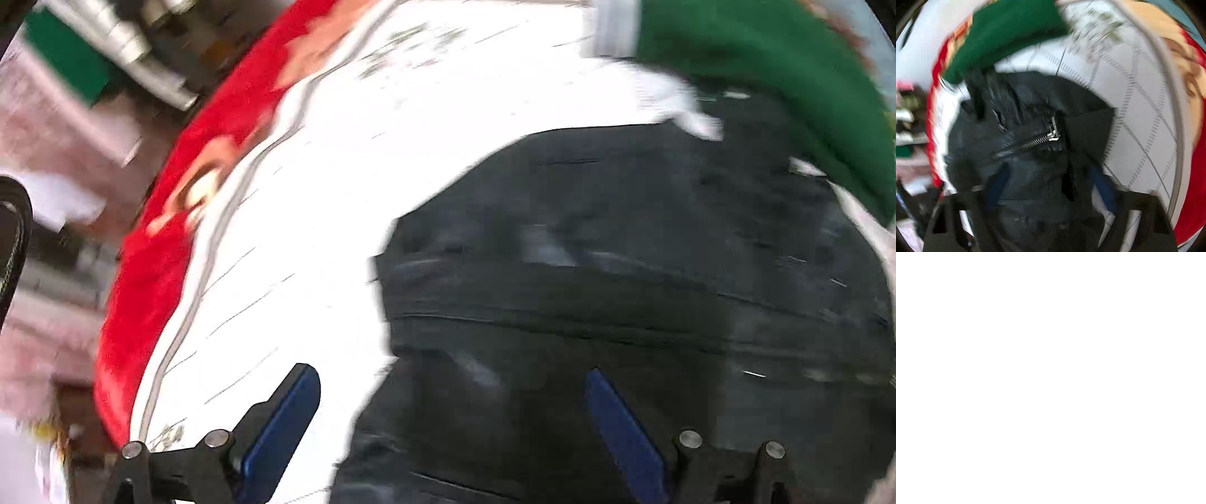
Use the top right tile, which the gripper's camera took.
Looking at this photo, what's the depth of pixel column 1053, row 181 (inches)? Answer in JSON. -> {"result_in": 5.0}
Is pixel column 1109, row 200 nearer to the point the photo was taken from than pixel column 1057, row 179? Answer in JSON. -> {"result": true}
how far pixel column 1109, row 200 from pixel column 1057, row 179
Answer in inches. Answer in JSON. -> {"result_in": 2.9}
